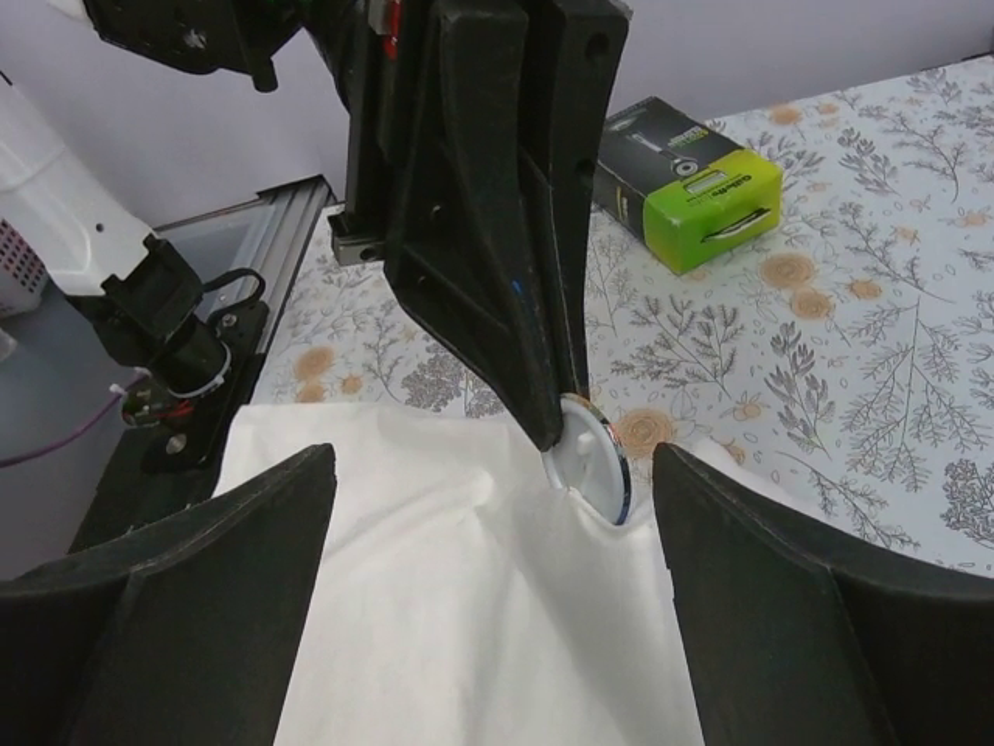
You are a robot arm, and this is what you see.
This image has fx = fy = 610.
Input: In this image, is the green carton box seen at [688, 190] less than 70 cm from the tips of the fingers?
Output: Yes
